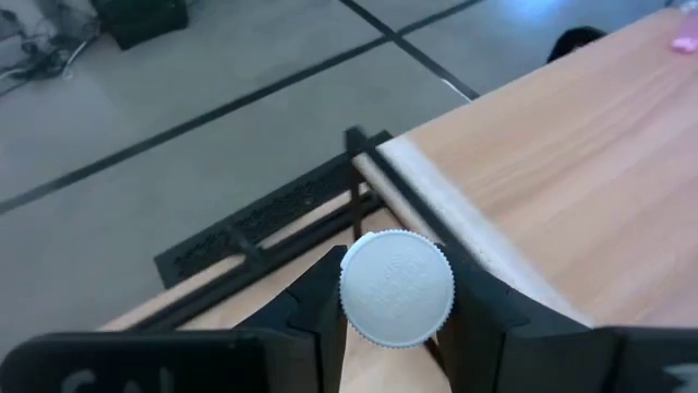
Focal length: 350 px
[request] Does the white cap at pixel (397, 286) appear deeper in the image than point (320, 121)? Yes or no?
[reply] No
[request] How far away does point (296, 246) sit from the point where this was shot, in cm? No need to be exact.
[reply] I'd say 39 centimetres.
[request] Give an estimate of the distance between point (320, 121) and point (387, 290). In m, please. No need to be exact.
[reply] Around 1.65 metres, point to point.
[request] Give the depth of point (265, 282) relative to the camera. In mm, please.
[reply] Roughly 380 millimetres.
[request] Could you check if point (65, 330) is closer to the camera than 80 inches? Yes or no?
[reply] Yes
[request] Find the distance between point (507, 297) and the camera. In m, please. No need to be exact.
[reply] Depth: 0.07 metres.
